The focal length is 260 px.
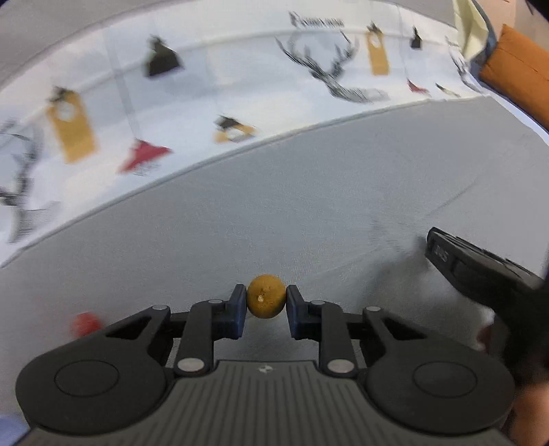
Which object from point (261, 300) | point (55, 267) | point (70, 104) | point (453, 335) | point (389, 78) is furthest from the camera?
point (389, 78)

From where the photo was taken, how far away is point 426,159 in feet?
1.000

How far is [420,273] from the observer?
0.662 feet

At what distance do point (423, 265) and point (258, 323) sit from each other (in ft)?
0.519

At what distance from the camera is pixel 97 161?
31.9 cm

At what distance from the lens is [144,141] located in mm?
338

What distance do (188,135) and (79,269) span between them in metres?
0.241

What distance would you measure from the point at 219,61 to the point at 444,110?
1.510ft

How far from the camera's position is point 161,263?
22.5cm

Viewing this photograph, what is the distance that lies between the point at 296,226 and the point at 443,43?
2.635 feet

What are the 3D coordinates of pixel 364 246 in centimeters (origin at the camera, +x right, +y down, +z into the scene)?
(8.9, 1.7, 22.5)

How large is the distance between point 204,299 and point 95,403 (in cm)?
16.7

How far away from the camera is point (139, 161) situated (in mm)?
325

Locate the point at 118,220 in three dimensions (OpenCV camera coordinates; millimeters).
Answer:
(-173, -9, 261)

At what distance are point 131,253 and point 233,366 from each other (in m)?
0.216

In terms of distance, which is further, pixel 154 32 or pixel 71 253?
pixel 154 32

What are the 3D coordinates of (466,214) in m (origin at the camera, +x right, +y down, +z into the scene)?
(0.239, -0.017, 0.241)

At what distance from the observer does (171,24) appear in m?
0.269

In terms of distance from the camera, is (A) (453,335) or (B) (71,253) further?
(B) (71,253)

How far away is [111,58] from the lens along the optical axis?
0.842ft

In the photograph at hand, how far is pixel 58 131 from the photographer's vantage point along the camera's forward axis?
271 millimetres

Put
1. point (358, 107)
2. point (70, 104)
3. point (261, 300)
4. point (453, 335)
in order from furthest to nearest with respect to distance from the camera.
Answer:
point (358, 107) > point (70, 104) > point (453, 335) > point (261, 300)

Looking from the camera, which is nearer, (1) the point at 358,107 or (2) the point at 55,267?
(2) the point at 55,267
